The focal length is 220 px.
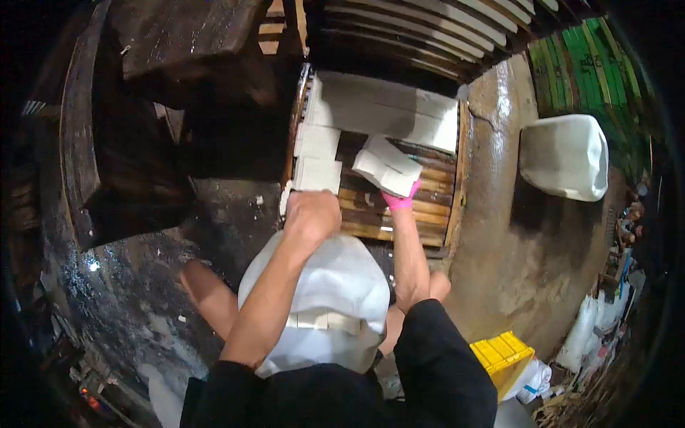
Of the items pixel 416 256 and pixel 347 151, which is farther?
pixel 347 151

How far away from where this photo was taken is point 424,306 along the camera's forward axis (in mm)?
324

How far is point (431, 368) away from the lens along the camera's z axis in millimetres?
238

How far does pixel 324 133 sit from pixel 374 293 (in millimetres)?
446

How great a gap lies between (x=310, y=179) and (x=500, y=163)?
0.714 meters

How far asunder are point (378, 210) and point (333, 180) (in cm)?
16.5

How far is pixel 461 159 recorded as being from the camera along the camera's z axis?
2.096ft

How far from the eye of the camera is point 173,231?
25.60 inches

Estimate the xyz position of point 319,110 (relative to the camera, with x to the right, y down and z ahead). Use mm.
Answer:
(-62, -305, 575)

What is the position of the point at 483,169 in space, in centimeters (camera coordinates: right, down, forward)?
(54.1, -18.2, 69.8)

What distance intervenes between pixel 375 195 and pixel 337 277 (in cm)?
36.5

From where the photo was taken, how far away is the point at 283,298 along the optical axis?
266 mm

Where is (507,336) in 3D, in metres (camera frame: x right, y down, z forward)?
(0.948, 0.687, 0.839)

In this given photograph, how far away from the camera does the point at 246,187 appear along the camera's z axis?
66.9cm

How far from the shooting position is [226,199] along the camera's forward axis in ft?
2.181

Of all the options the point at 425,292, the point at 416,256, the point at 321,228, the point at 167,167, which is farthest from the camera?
the point at 167,167

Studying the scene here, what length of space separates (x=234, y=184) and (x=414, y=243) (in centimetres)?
57.9

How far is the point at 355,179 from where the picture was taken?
63.2 cm

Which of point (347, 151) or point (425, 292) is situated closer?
point (425, 292)

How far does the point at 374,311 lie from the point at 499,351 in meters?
1.021

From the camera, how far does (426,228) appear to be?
0.668m

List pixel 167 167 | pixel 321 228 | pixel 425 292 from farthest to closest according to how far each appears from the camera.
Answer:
pixel 167 167, pixel 425 292, pixel 321 228

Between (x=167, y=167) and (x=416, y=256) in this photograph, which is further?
(x=167, y=167)
